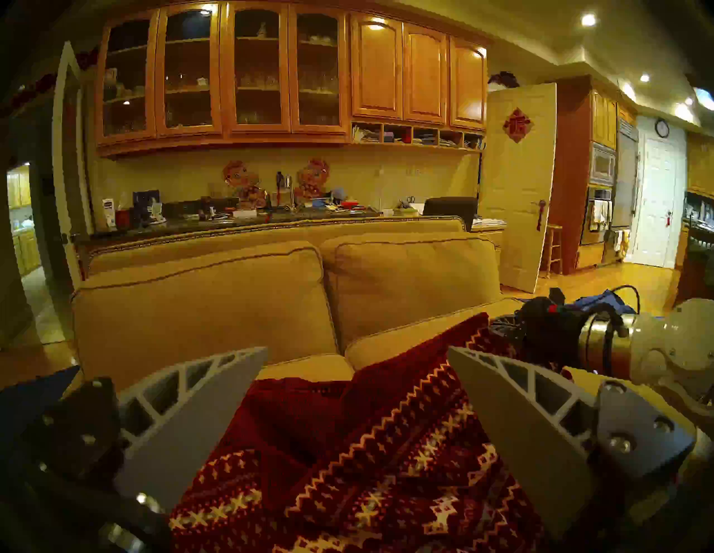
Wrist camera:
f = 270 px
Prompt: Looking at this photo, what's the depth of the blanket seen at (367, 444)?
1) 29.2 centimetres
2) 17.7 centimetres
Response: 1)

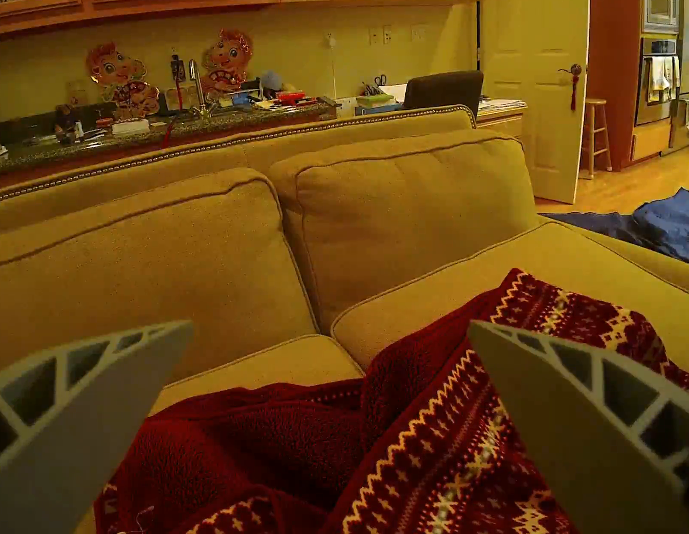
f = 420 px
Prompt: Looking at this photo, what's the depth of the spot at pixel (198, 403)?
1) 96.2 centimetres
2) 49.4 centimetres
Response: 2)

